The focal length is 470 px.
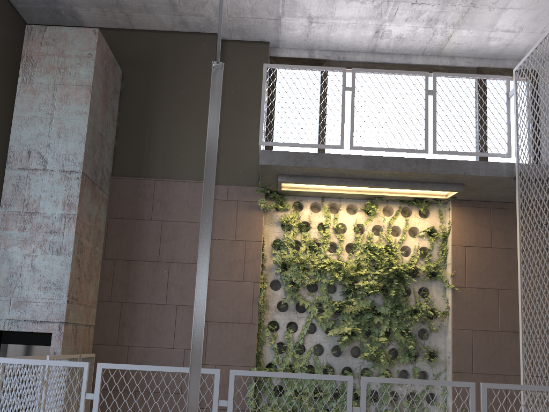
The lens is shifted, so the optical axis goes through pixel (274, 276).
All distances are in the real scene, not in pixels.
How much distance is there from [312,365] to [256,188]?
90.2 inches

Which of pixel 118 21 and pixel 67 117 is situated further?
pixel 118 21

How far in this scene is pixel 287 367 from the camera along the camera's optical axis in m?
5.62

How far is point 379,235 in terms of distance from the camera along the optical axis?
20.0ft

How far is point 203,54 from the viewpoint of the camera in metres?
5.98

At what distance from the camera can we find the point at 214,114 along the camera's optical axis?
2.56 meters

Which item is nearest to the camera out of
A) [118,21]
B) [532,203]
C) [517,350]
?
[532,203]

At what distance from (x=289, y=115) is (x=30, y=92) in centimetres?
302

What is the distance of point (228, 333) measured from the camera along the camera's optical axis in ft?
18.3

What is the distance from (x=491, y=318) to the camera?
557 centimetres

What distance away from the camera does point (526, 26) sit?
562 cm

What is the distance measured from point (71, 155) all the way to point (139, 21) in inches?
86.3

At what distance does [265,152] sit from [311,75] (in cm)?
192

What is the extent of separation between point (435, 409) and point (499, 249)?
2.07 metres

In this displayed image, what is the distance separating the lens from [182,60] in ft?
19.6

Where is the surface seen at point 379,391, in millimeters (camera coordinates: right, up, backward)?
(1259, -1367, -5619)

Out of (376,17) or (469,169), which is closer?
(469,169)

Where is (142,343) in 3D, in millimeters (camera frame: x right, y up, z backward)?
(-1521, -771, -5434)

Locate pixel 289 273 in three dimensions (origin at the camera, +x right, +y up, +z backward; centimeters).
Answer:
(18, 4, -577)

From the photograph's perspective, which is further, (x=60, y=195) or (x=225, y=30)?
(x=225, y=30)

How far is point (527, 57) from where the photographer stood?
4.74m

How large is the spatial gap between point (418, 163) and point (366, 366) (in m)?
2.41

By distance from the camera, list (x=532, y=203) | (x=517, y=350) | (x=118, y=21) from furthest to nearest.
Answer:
(x=118, y=21)
(x=517, y=350)
(x=532, y=203)
